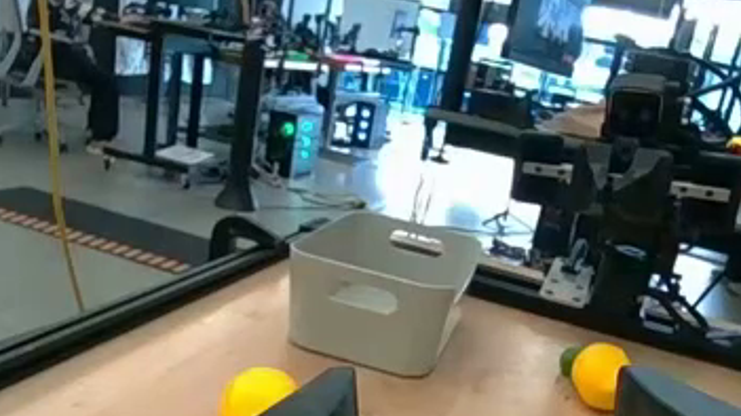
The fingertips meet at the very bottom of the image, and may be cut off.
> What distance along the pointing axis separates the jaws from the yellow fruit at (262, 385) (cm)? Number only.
26.0
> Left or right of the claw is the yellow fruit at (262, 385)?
left
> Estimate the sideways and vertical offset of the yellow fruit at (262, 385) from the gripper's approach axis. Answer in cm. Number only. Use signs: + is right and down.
[-10.6, 13.3]
